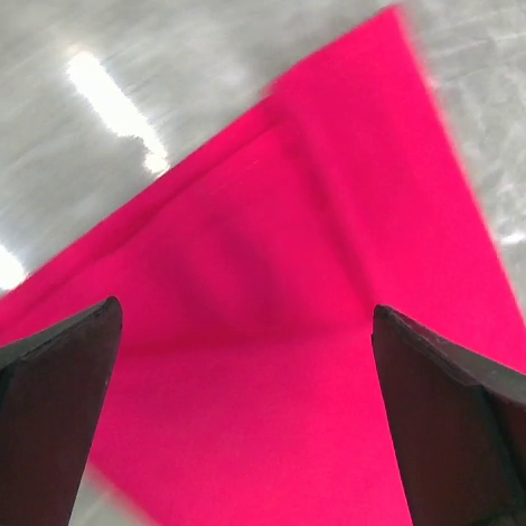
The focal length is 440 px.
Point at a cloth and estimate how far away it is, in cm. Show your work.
Position in the image: (327, 207)
Opposite edges: (113, 484), (473, 199)
Size in pixels = √((473 - 113)² + (484 - 199)²) = 459 px
Physical size ≈ 31.8 cm
Depth = focal length · physical size / size in pixels = 440 · 31.8 / 459 = 30.5 cm
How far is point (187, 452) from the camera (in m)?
0.295
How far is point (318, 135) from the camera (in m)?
0.271
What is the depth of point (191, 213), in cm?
25.8
